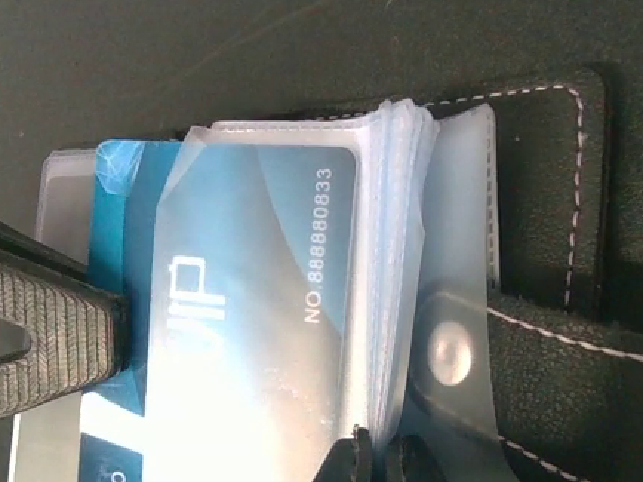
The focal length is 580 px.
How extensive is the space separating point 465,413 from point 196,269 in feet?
0.18

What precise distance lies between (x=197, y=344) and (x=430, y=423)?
0.150 ft

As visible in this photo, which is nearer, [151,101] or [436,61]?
[436,61]

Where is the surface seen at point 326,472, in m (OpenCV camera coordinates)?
(0.001, 0.031, 0.078)

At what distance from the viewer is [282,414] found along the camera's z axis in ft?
0.32

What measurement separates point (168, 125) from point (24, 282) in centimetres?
6.1

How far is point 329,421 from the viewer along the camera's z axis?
9.2 cm

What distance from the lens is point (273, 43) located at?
134 millimetres

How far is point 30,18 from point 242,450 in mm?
181

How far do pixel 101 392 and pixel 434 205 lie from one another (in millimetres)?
77

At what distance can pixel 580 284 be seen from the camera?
0.08 meters

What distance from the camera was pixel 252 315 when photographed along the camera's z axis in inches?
4.02

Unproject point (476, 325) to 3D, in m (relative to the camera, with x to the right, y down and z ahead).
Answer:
(0.022, 0.012, 0.082)

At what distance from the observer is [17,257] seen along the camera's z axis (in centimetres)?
11.1

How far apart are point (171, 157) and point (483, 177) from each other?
0.197 ft

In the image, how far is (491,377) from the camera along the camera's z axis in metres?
0.08

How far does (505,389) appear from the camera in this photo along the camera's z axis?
0.258 feet

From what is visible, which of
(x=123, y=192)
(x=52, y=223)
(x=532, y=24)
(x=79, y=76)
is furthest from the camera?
(x=79, y=76)

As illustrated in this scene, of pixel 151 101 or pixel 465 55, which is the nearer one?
pixel 465 55

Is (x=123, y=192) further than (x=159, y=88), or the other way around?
(x=159, y=88)

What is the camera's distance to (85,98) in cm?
18.2

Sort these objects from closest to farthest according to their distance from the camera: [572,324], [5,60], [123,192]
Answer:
[572,324] → [123,192] → [5,60]

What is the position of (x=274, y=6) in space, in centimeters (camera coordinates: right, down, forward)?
(-1.0, -5.3, 13.6)
